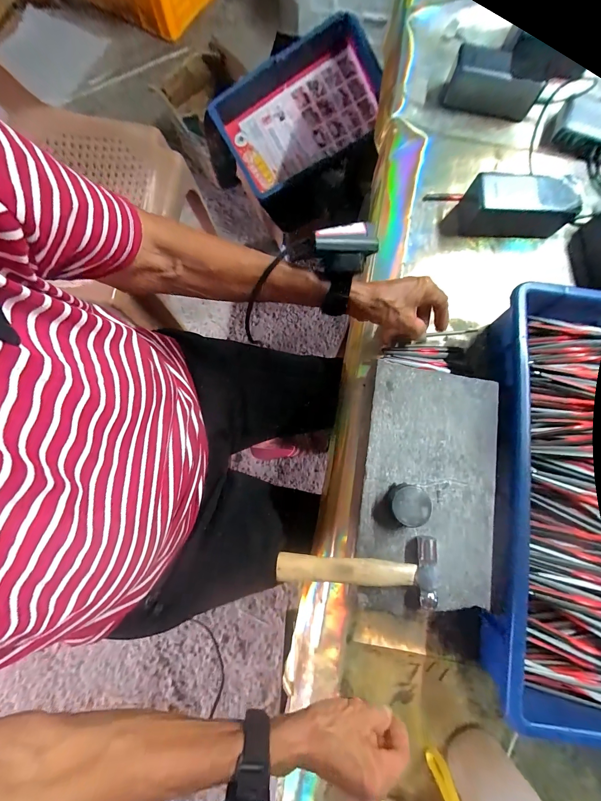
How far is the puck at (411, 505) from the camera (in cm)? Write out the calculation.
Endpoints: (385, 499), (431, 499)
Real span: about 4.4 cm
Apparent span = 431 - 385 = 46 px
Focal length: about 310 px
Distance = focal length * real span / apparent span = 310 * 4.4 / 46 = 29.7 cm
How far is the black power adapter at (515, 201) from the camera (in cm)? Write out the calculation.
Endpoints: (456, 204), (582, 207)
Real span: about 16.0 cm
Apparent span = sqrt((582 - 456)^2 + (207 - 204)^2) = 126 px
Distance = focal length * real span / apparent span = 310 * 16.0 / 126 = 39.4 cm
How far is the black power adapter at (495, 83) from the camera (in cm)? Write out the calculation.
Endpoints: (449, 75), (540, 93)
Real span: about 13.2 cm
Apparent span = sqrt((540 - 449)^2 + (93 - 75)^2) = 93 px
Distance = focal length * real span / apparent span = 310 * 13.2 / 93 = 44.0 cm
